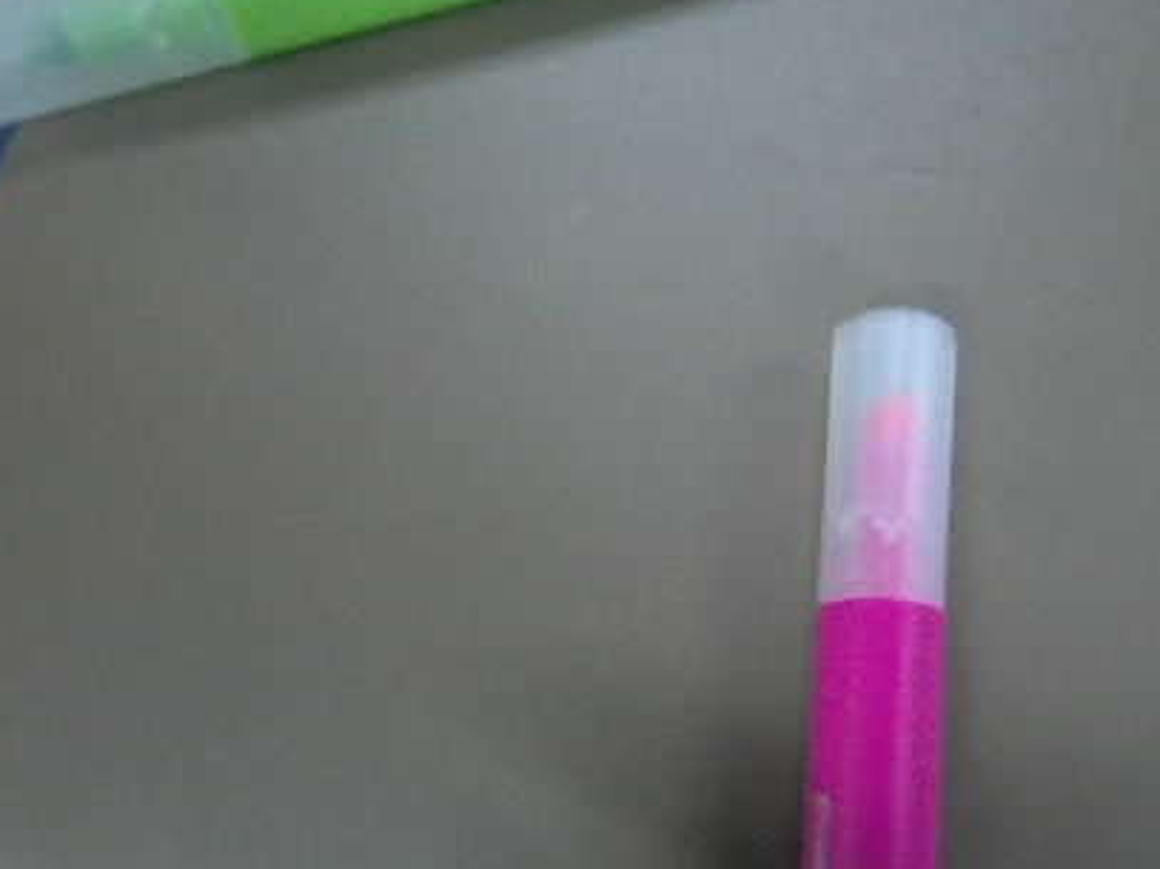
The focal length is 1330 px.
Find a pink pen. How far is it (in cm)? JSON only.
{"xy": [870, 859], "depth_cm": 15.2}
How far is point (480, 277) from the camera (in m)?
0.173
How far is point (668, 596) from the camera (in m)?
0.167
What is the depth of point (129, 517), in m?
0.167
